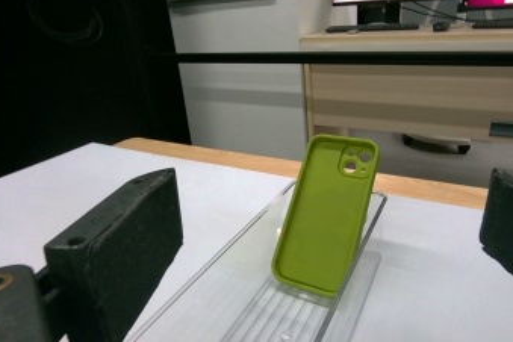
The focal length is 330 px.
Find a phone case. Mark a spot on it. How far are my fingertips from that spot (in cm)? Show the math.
Where the fingertips would meet: at (326, 179), depth ≈ 11.2 cm
Phone case: at (320, 238), depth ≈ 30.9 cm
Forward = object depth − fingertip depth = 30.9 − 11.2 = 19.7 cm
Right of the fingertips ≈ 1.0 cm
Down from the fingertips ≈ 6.7 cm
Straight-line distance = √(forward² + right² + down²) = √(19.7² + 1.0² + 6.7²) = 20.8 cm
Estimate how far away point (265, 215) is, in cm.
29.7
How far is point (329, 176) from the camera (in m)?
0.33
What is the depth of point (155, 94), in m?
1.61
